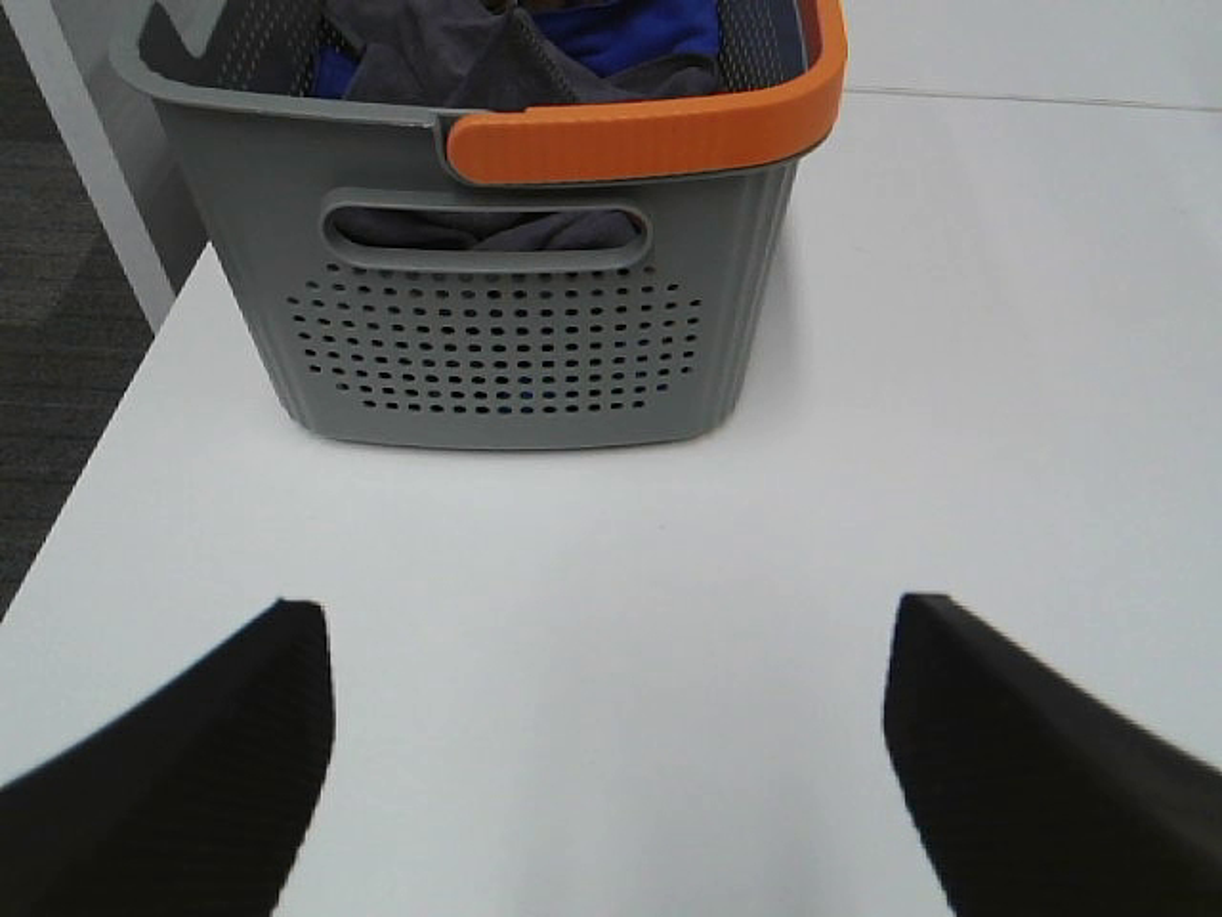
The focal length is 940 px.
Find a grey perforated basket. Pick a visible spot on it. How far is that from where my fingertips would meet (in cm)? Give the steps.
Where the fingertips would meet: pixel (606, 664), depth ≈ 12.1 cm
Grey perforated basket: pixel (409, 348), depth ≈ 39.9 cm
Ahead = object depth - fingertip depth = 39.9 - 12.1 = 27.8 cm
Right of the fingertips ≈ -8.4 cm
Down from the fingertips ≈ -6.1 cm
Distance = √(ahead² + right² + down²) = √(27.8² + (-8.4)² + (-6.1)²) = 29.7 cm
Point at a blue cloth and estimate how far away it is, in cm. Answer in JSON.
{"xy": [613, 37], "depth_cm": 58.7}
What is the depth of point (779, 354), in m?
0.513
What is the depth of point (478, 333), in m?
0.391
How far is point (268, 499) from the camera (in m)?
0.441
